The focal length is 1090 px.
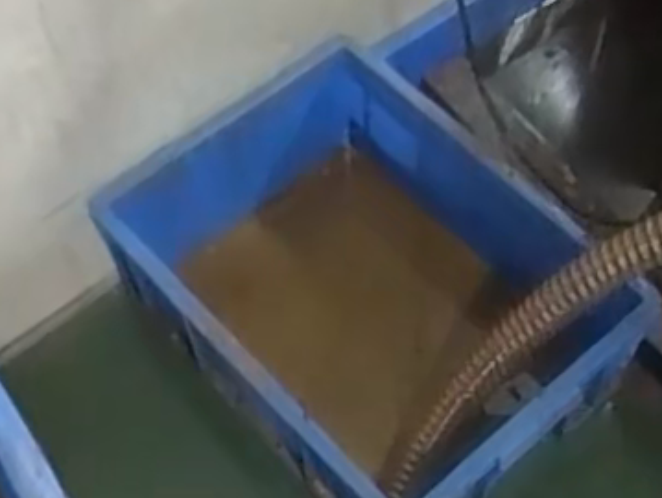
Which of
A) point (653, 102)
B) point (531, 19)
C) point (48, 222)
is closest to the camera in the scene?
point (48, 222)

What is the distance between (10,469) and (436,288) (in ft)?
2.45

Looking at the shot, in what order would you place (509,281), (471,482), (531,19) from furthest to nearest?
(531,19)
(509,281)
(471,482)

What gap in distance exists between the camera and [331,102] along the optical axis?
1242 mm

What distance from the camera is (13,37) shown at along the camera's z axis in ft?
3.25

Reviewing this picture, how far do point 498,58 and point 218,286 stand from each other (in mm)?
522

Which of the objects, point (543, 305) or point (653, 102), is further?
point (653, 102)

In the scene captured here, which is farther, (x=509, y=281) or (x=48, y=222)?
(x=509, y=281)

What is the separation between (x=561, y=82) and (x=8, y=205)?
3.419 ft

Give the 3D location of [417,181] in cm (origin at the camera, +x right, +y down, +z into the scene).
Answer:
(9.8, -7.6, 124.2)

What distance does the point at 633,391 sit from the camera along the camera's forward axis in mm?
1179

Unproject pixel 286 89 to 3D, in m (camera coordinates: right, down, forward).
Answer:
(-0.047, -0.172, 1.204)

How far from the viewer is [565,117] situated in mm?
1886

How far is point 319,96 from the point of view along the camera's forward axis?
1.23 metres

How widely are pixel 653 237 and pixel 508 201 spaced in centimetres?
22.3

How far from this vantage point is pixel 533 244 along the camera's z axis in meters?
1.18

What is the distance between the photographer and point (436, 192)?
1233 millimetres

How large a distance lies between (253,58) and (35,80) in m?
0.23

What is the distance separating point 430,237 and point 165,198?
30.2 cm

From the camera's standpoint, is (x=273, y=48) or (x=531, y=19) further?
(x=531, y=19)

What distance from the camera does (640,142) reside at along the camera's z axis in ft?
6.39

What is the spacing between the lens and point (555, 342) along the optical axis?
3.407 ft

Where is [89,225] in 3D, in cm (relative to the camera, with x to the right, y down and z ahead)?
(-24.6, -2.3, 114.6)
